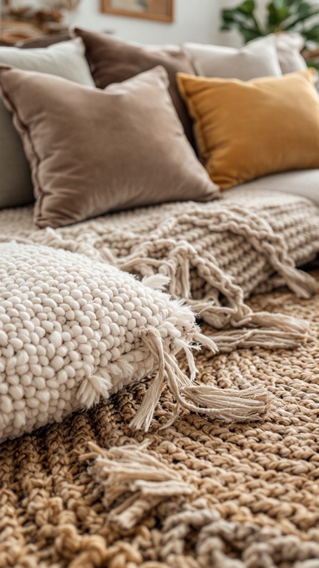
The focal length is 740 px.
Query: what is distance of the brown velvet pillow at pixel (134, 63) to the camera
Result: 2.13 m
Query: How far does the cream pillow at pixel (236, 60) lie from the point of view of this shot?
Result: 2.37 m
